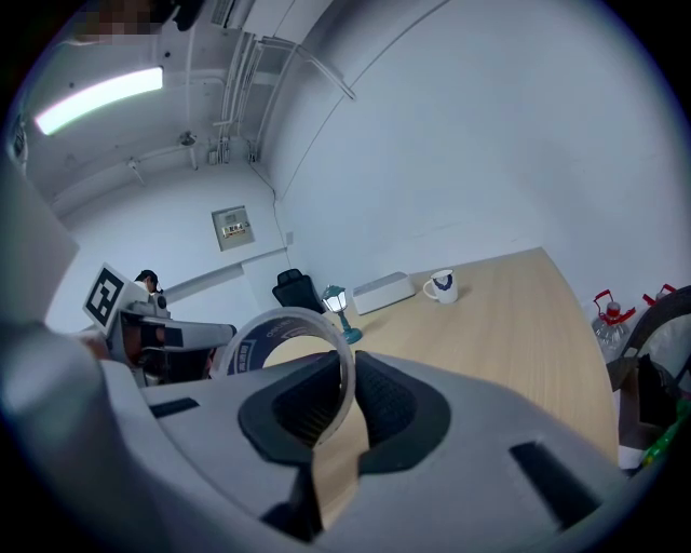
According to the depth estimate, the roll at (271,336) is 0.12 m from the camera.
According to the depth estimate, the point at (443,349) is 0.29 m from the camera.
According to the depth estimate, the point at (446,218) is 0.73 m from the camera.
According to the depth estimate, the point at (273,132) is 1.59 m from the camera.
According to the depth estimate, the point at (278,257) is 2.11 m from the camera.
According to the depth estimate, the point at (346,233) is 1.34 m from the camera.
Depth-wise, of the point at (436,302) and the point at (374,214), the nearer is the point at (436,302).
